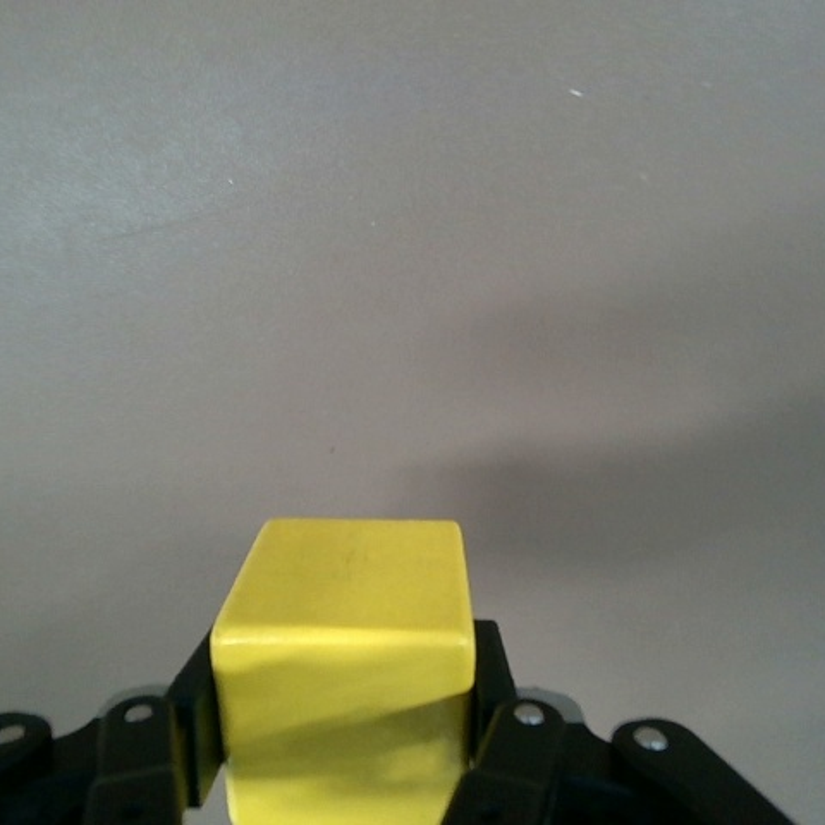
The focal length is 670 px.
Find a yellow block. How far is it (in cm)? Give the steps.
Location: (342, 636)
Edge pixels: (215, 672), (473, 672)
Span in pixels = 473 − 215 = 258 px
True span ≈ 4.8 cm
Depth = focal length × true span ÷ span in pixels = 670 × 4.8 ÷ 258 = 12.5 cm
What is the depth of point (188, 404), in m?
0.26
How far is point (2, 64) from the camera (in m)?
0.23
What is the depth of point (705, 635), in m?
0.27
